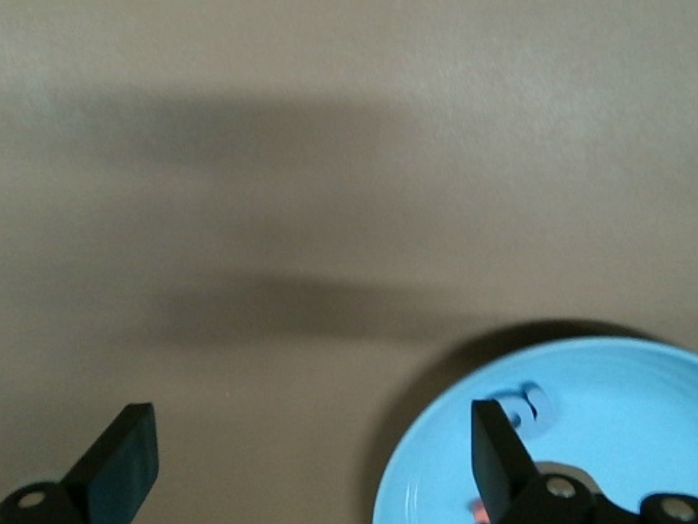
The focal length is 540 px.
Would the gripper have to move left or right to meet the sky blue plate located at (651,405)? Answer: Right
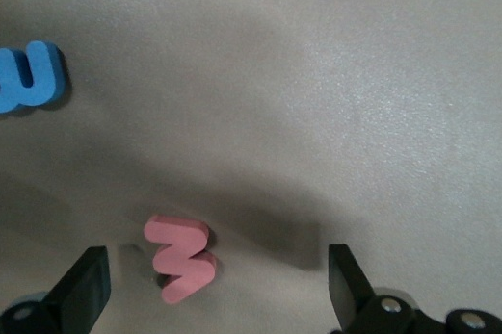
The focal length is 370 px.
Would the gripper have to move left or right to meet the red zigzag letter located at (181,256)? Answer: Left
